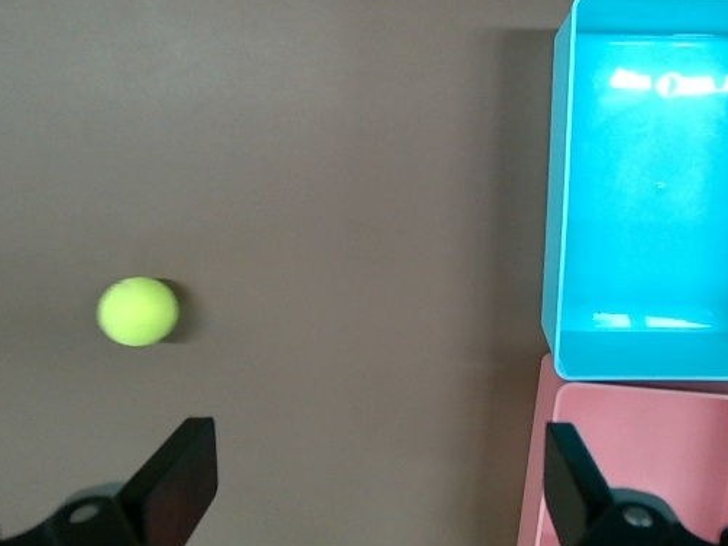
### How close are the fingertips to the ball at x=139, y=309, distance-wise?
From the fingertips, the distance to the ball at x=139, y=309 comes to 391 mm.

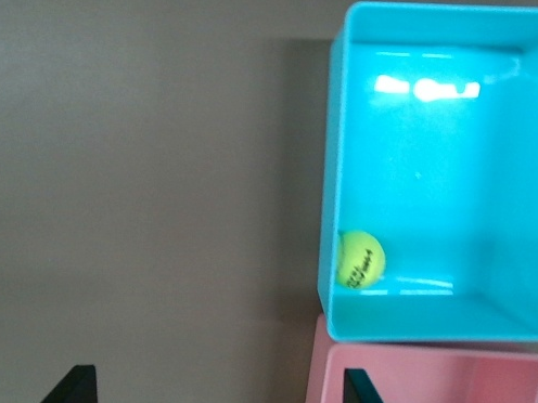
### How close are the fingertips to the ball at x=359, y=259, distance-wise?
From the fingertips, the distance to the ball at x=359, y=259 comes to 328 mm.

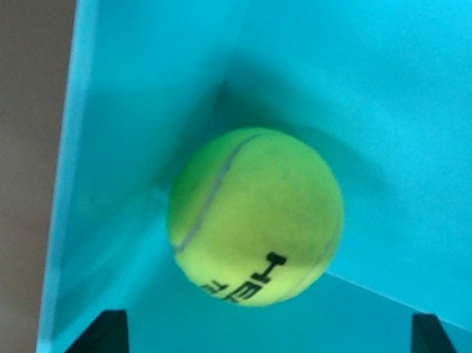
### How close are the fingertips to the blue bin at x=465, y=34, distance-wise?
From the fingertips, the distance to the blue bin at x=465, y=34 comes to 133 mm.

